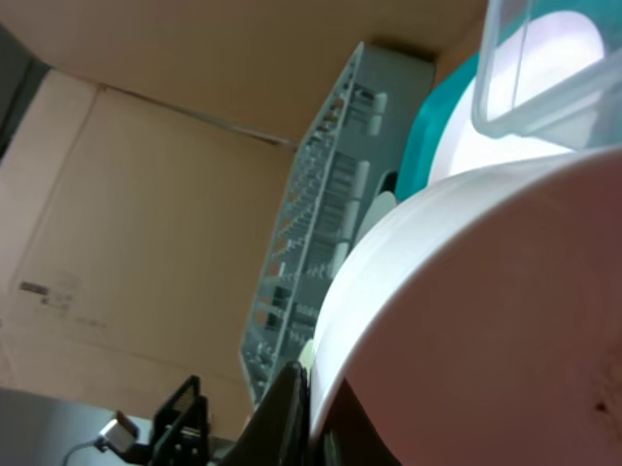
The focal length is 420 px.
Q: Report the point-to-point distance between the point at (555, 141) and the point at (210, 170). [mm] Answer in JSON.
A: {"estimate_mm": 1060}
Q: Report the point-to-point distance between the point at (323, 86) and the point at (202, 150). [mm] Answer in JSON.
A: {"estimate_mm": 498}
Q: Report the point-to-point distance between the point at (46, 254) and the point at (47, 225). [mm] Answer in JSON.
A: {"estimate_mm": 70}
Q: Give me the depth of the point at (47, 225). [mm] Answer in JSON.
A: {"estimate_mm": 1028}
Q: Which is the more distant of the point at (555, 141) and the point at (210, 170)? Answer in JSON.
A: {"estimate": "point at (210, 170)"}
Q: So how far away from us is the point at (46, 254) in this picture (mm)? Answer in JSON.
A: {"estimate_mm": 1019}
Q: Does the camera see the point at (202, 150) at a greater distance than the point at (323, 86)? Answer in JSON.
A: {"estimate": true}
